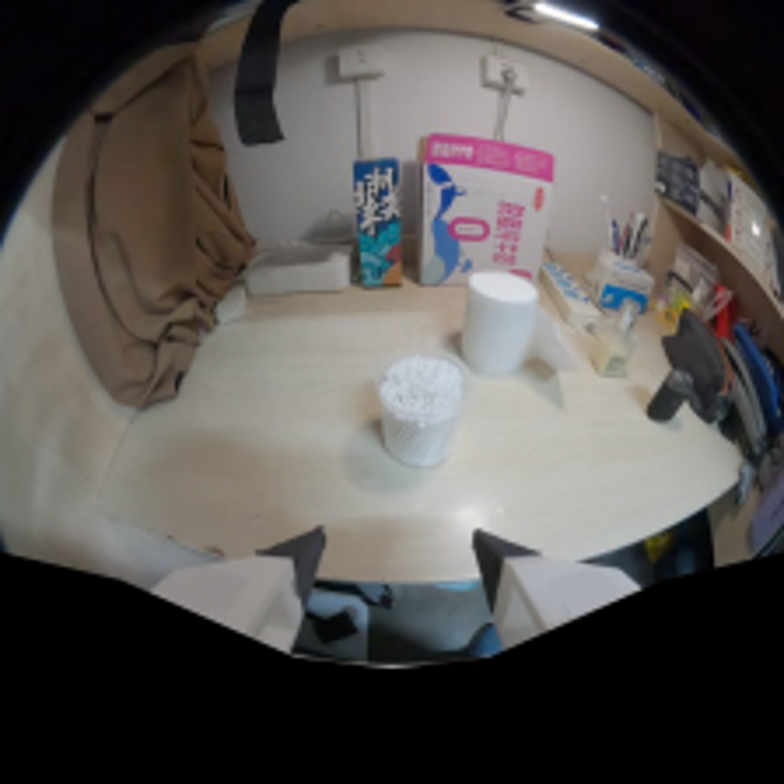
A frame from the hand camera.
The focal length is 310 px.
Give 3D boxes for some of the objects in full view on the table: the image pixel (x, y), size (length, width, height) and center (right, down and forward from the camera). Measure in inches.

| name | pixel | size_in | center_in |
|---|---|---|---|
| cotton swab container | [421, 397] | [2.9, 2.9, 3.1] | [1.0, 0.8, 10.8] |

